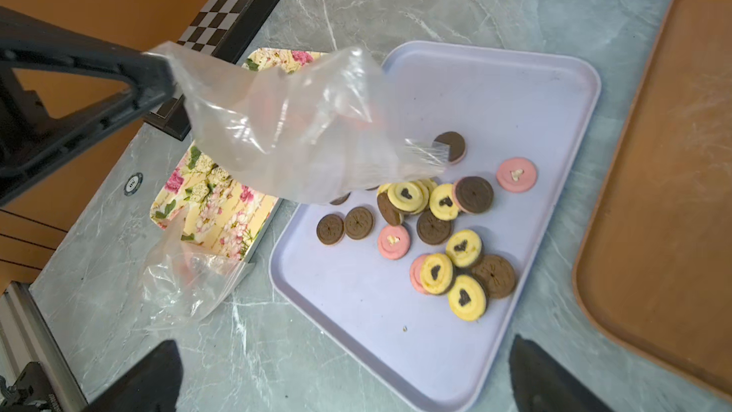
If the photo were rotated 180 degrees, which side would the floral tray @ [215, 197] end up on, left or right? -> right
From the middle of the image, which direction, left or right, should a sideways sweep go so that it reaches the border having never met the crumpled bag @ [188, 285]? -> right
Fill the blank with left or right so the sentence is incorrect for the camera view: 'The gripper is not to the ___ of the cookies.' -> left
